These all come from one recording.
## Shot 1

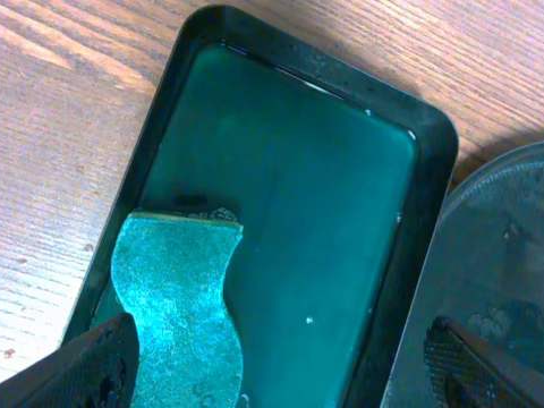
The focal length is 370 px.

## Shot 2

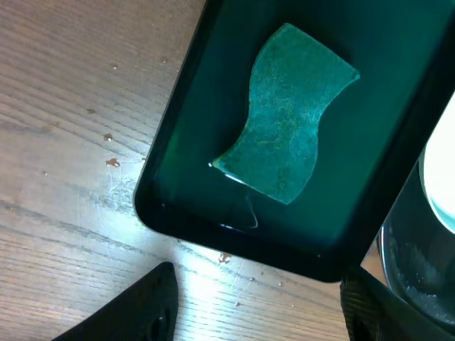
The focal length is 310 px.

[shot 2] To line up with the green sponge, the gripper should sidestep right.
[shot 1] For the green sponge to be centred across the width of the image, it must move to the right.
